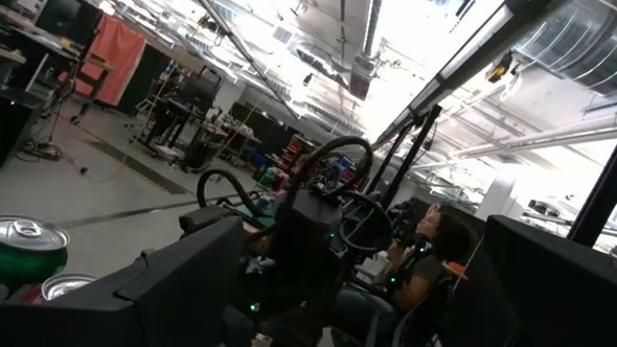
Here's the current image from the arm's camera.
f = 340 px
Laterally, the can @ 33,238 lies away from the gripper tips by 24.2 cm left.
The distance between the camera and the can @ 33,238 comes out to 25.6 cm.
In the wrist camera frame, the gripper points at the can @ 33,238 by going down.
